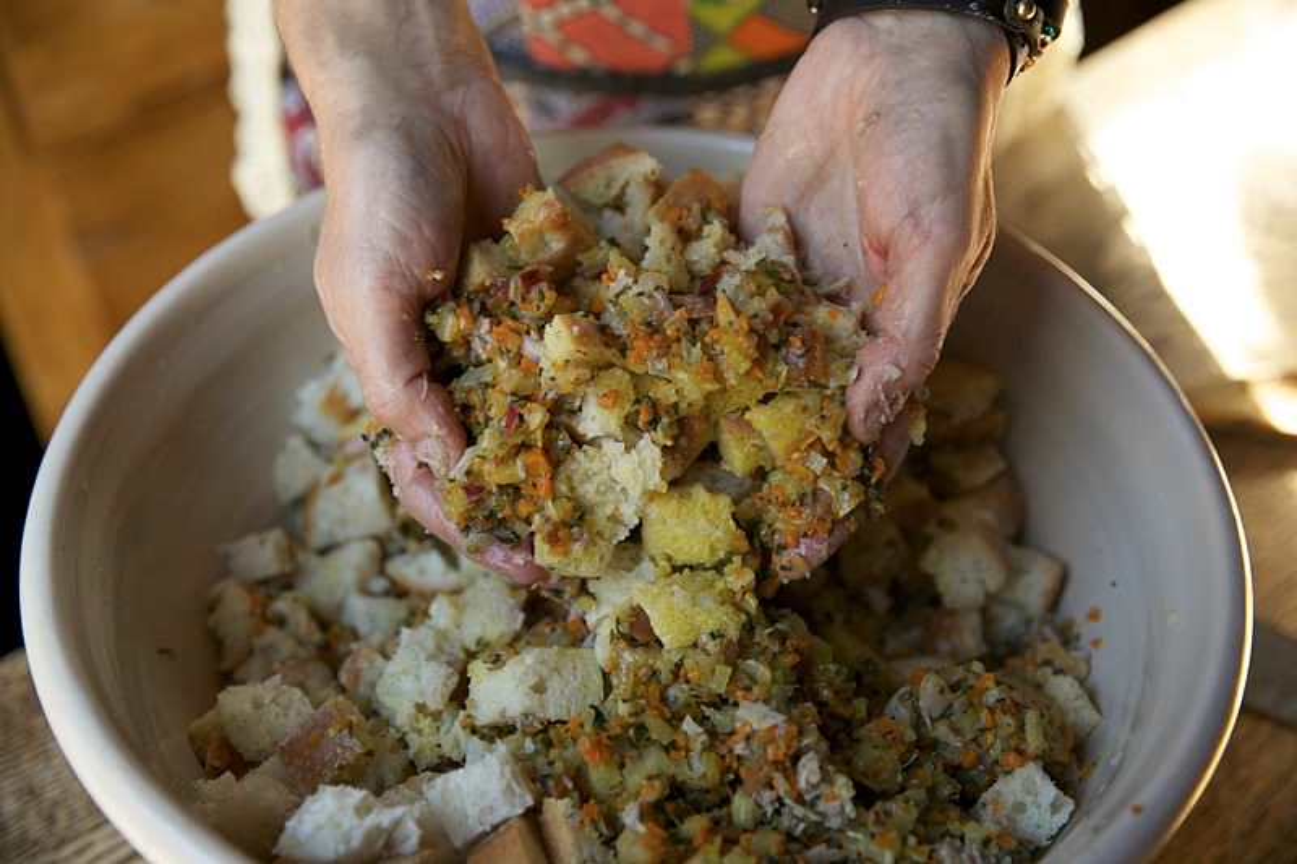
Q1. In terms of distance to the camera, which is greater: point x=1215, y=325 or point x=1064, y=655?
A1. point x=1215, y=325

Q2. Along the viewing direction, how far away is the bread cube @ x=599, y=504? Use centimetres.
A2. approx. 60.7 cm

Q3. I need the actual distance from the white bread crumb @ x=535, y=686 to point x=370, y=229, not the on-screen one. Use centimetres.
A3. approx. 14.8 cm

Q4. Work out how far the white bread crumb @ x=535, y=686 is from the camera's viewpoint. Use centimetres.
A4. approx. 60.1 cm

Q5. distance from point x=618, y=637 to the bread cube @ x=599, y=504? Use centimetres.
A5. approx. 4.1 cm

